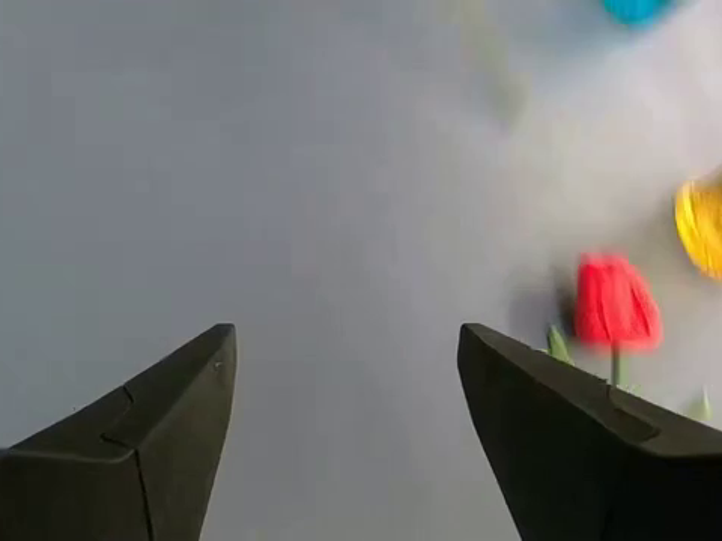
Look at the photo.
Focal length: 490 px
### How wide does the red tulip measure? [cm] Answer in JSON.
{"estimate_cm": 3.5}

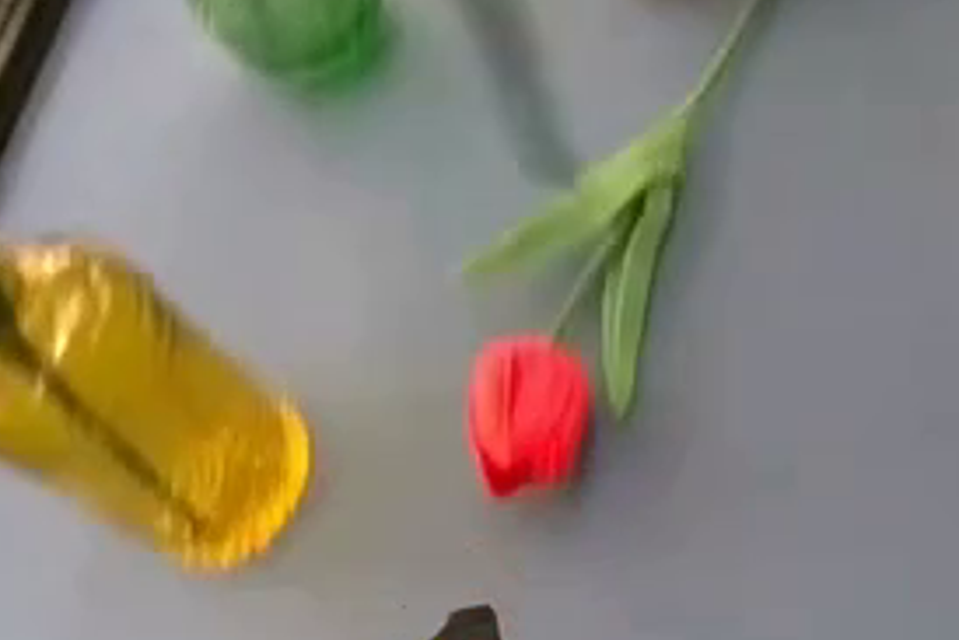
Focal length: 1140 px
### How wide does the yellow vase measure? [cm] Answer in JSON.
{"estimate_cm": 5.8}

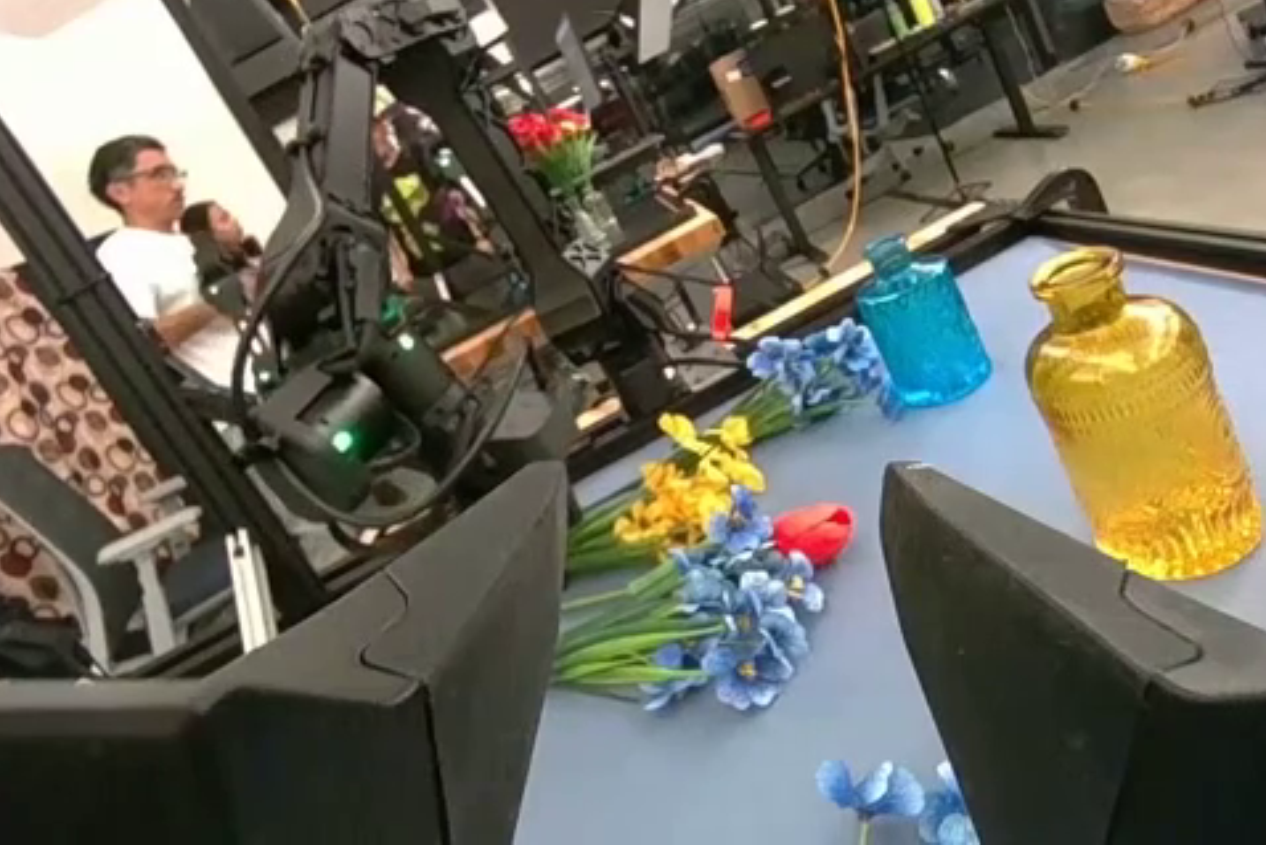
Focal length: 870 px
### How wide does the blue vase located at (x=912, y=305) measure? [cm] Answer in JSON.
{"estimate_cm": 6.1}

